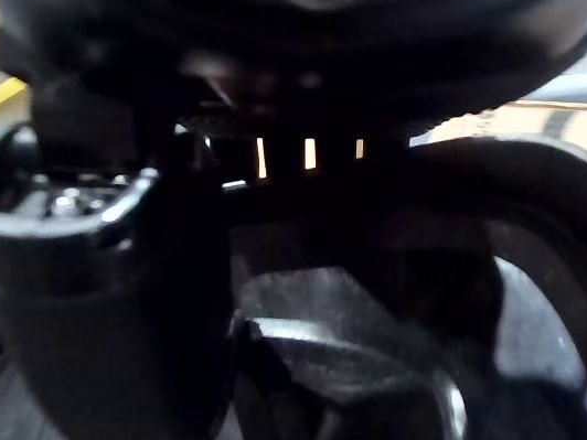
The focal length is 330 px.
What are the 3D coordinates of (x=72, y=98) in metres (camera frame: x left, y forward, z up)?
(0.036, 0.054, 0.020)

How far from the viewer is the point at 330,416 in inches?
4.47

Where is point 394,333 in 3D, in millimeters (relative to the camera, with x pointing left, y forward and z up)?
(-42, 136, -47)

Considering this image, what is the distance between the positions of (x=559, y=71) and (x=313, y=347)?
118 mm

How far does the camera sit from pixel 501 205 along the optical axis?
127 millimetres

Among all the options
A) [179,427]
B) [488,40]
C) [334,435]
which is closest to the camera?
[488,40]

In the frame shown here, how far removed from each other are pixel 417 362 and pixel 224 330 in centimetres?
8.8

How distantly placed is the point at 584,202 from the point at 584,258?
22 millimetres

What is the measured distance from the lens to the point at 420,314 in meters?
0.135

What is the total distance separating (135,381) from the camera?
0.212 ft

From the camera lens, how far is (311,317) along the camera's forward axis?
14.1cm

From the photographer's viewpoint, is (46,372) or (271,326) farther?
(271,326)

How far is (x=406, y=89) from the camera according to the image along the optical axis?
0.057 m

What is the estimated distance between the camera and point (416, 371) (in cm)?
13.0

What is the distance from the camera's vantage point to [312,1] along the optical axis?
45 millimetres

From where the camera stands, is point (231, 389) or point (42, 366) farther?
point (231, 389)

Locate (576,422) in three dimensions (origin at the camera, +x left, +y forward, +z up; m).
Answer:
(-0.097, 0.111, -0.070)

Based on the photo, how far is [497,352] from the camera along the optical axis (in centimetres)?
12.4

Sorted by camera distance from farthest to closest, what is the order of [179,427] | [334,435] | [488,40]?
[334,435] → [179,427] → [488,40]

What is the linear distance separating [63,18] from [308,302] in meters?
0.121

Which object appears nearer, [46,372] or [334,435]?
[46,372]

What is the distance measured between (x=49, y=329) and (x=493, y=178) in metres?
0.138

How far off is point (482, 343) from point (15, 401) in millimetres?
222
